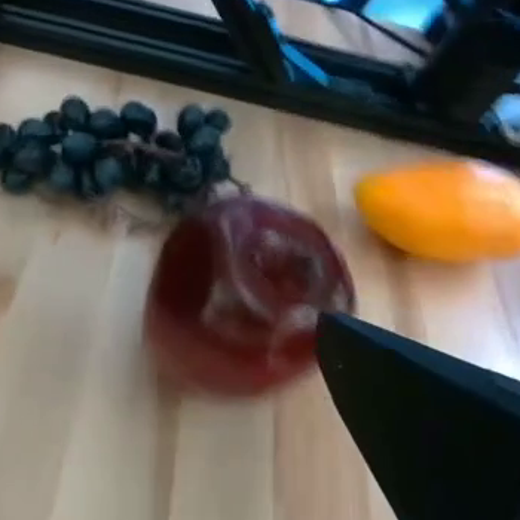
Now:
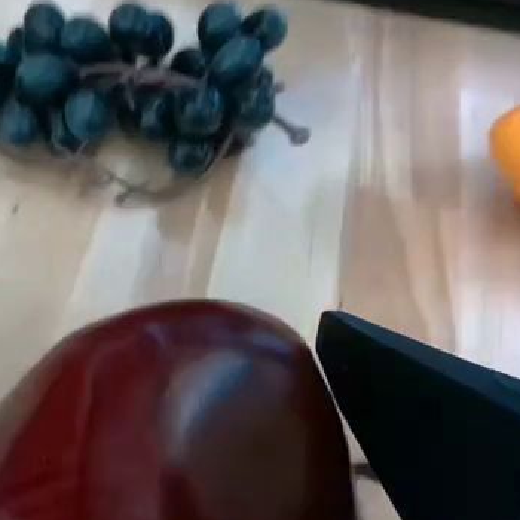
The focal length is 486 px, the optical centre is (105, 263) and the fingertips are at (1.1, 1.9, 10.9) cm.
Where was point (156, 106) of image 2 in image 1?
[155, 168]
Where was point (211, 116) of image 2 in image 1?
[197, 175]
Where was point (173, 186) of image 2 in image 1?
[164, 222]
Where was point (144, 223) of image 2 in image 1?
[147, 247]
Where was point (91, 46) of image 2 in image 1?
[111, 128]
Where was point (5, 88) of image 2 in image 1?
[49, 153]
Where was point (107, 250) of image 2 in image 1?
[125, 265]
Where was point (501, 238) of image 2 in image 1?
[365, 253]
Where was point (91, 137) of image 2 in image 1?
[111, 188]
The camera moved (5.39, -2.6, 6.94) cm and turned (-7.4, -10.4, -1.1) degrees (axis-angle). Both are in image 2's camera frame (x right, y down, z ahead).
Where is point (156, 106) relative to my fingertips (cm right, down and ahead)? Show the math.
Match in image 1: (155, 168)
Lens distortion: small
Without the rotation = (155, 168) rotated by (7.4, 10.4, 1.1) degrees = (253, 98)
Shift in x = 253 − 156 = 97 px
Pixels from centre = 253 − 105 = 148 px
Depth = (focal length × move right − pixels from centre × move ahead) ÷ shift = (486 × 5.39 − 148 × 6.94) ÷ 97 = (2619.54 − 1027.12) ÷ 97 = 1592.42 ÷ 97 = 16.4 cm
Right of the camera = (x − centre x) × depth ÷ focal length = (156 − 105) × 16.4 ÷ 486 = 1.7 cm
Down from the camera = (y − centre y) × depth ÷ focal length = (106 − 263) × 16.4 ÷ 486 = -5.3 cm
From the fingertips = (right, down, depth) − fingertips = (1.7, -5.3, 16.4) − (1.1, 1.9, 10.9) = (0.6, -7.2, 5.5) cm
Is that point where the fingertips would close? no
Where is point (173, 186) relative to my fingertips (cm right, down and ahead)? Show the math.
Match in image 1: (164, 222)
Lens distortion: small
Without the rotation = (164, 222) rotated by (7.4, 10.4, 1.1) degrees = (260, 157)
Shift in x = 260 − 173 = 87 px
Pixels from centre = 260 − 105 = 155 px
Depth = (focal length × move right − pixels from centre × move ahead) ÷ shift = (486 × 5.39 − 155 × 6.94) ÷ 87 = (2619.54 − 1075.7) ÷ 87 = 1543.84 ÷ 87 = 17.7 cm
Right of the camera = (x − centre x) × depth ÷ focal length = (173 − 105) × 17.7 ÷ 486 = 2.5 cm
Down from the camera = (y − centre y) × depth ÷ focal length = (186 − 263) × 17.7 ÷ 486 = -2.8 cm
From the fingertips = (right, down, depth) − fingertips = (2.5, -2.8, 17.7) − (1.1, 1.9, 10.9) = (1.4, -4.7, 6.8) cm
Is that point where the fingertips would close? no
